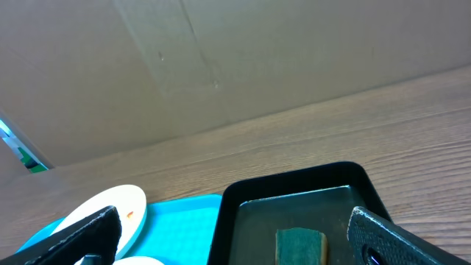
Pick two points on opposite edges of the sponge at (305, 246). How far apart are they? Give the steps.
Physical size ≈ 5.1 cm
Endpoints: (276, 246), (327, 246)
Size in the image = 327 - 276 = 51 px
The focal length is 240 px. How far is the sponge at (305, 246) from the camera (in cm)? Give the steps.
Depth = focal length * physical size / size in the image = 240 * 5.1 / 51 = 24.0 cm
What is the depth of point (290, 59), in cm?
54.6
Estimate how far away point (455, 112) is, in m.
0.386
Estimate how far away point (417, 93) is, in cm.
47.6
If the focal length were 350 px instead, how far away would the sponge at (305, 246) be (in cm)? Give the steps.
Depth = focal length * physical size / size in the image = 350 * 5.1 / 51 = 35.0 cm
